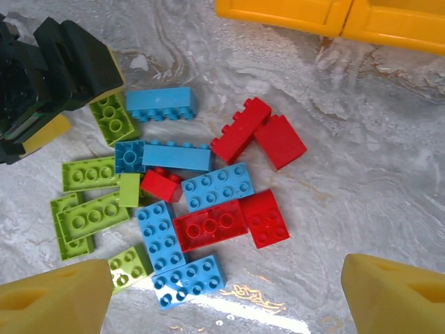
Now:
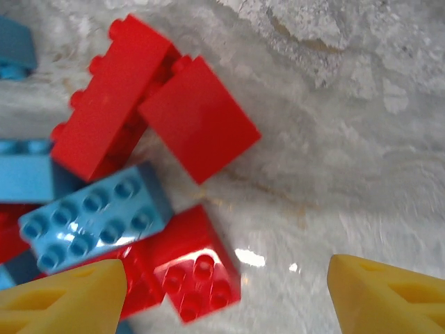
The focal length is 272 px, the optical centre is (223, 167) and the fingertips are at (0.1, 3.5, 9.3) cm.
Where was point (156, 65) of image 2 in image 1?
[264, 117]
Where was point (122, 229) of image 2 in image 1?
[233, 191]
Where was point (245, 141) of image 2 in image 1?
[300, 152]
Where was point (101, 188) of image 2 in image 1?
[226, 170]
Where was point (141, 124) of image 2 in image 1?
[248, 144]
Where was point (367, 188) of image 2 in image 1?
[359, 188]
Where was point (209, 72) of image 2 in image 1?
[287, 122]
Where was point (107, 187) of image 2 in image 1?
[229, 170]
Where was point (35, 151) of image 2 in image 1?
[204, 148]
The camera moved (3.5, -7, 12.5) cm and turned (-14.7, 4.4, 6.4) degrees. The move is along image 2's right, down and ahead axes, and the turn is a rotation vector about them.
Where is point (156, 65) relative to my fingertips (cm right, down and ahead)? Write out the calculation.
In image 1: (264, 117)
Lens distortion: small
With the camera's turn undone = (264, 117) rotated by (14.7, -4.4, -6.4) degrees = (235, 37)
Parallax in x = 235 − 156 = 79 px
Pixels from centre = 235 − 223 = 12 px
Depth = (focal length × move right − pixels from centre × move ahead) ÷ parallax = (272 × 3.5 − 12 × 12.5) ÷ 79 = (952 − 150) ÷ 79 = 802 ÷ 79 = 10.2 cm
Right of the camera = (x − centre x) × depth ÷ focal length = (156 − 223) × 10.2 ÷ 272 = -2.5 cm
Down from the camera = (y − centre y) × depth ÷ focal length = (65 − 167) × 10.2 ÷ 272 = -3.8 cm
From the fingertips = (right, down, depth) − fingertips = (-2.5, -3.8, 10.2) − (0.1, 3.5, 9.3) = (-2.6, -7.3, 0.9) cm
Is that point where the fingertips would close? no
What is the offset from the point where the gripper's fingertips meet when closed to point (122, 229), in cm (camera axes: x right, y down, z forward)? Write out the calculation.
In image 1: (233, 191)
Lens distortion: small
With the camera's turn undone = (233, 191) rotated by (14.7, -4.4, -6.4) degrees = (211, 121)
Parallax in y = 121 − 229 = -108 px
Pixels from centre = 121 − 167 = -46 px
Depth = (focal length × move down − pixels from centre × move ahead) ÷ parallax = (272 × (-7) − (-46) × 12.5) ÷ (-108) = (-1904 − (-575)) ÷ (-108) = -1329 ÷ (-108) = 12.3 cm
Right of the camera = (x − centre x) × depth ÷ focal length = (122 − 223) × 12.3 ÷ 272 = -4.6 cm
Down from the camera = (y − centre y) × depth ÷ focal length = (229 − 167) × 12.3 ÷ 272 = 2.8 cm
From the fingertips = (right, down, depth) − fingertips = (-4.6, 2.8, 12.3) − (0.1, 3.5, 9.3) = (-4.7, -0.7, 3.0) cm
Is that point where the fingertips would close? no
